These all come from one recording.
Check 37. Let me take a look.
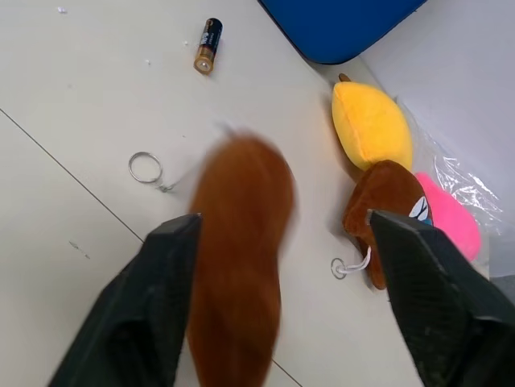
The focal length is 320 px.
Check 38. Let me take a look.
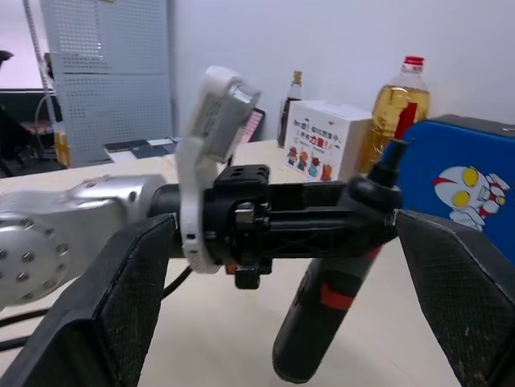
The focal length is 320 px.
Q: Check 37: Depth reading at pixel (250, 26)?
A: 31.3cm
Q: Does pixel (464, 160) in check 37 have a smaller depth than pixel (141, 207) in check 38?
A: No
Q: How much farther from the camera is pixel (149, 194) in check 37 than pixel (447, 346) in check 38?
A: 10.2cm
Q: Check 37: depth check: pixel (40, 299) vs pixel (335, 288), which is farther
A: Pixel (335, 288)
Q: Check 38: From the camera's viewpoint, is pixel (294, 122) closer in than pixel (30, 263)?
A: No
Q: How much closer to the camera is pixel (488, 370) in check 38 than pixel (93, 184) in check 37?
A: 9.8cm
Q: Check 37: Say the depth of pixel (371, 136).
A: 29.5cm
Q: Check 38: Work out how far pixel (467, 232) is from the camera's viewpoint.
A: 7.4cm
